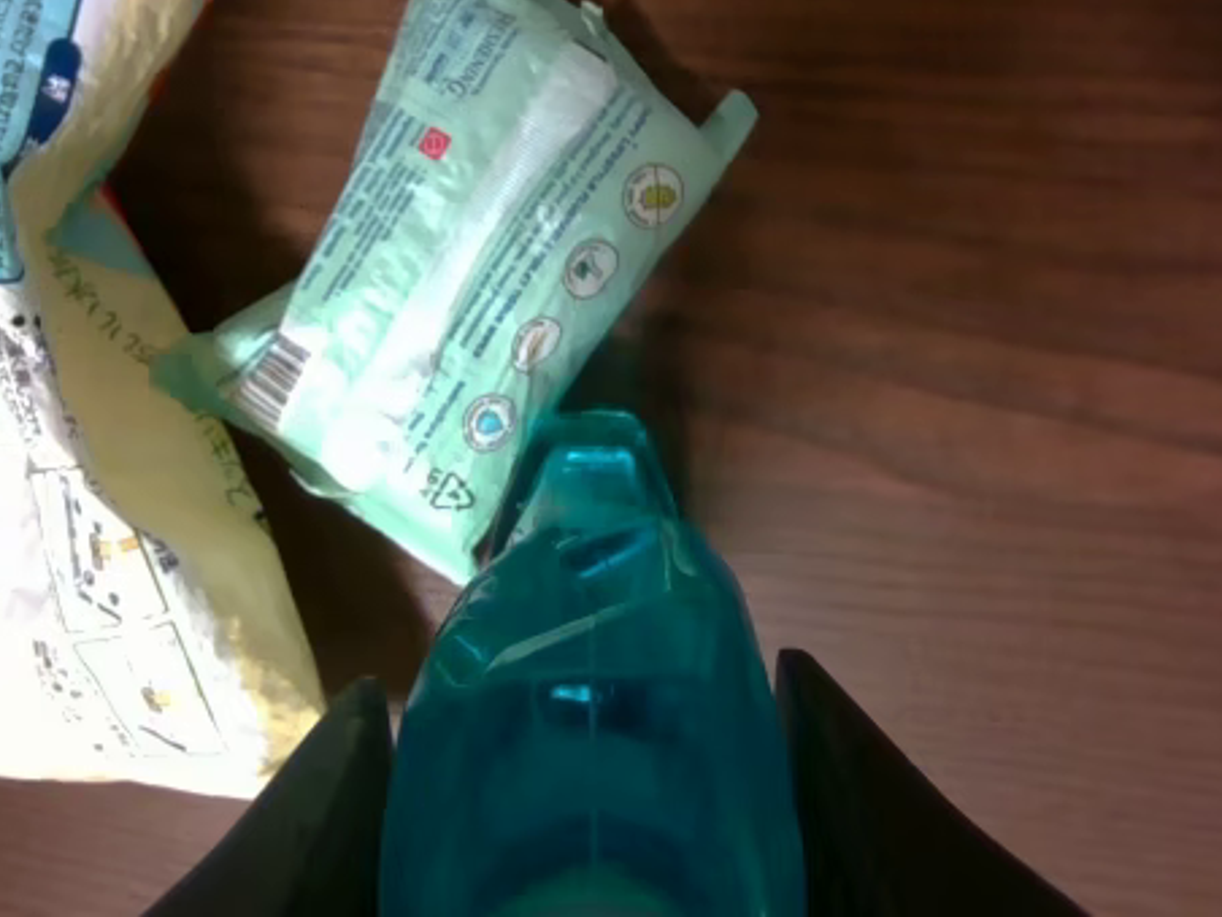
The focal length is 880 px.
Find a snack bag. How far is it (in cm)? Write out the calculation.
Location: (533, 177)
Opposite edges: (305, 481), (604, 24)
Size in the image = sqrt((604 - 305)^2 + (481 - 24)^2) = 546 px
Real size ≈ 11.4 cm
Distance from the camera = focal length * real size / size in the image = 880 * 11.4 / 546 = 18.4 cm
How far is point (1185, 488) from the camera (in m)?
0.183
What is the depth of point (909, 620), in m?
0.194
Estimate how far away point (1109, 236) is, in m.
0.181
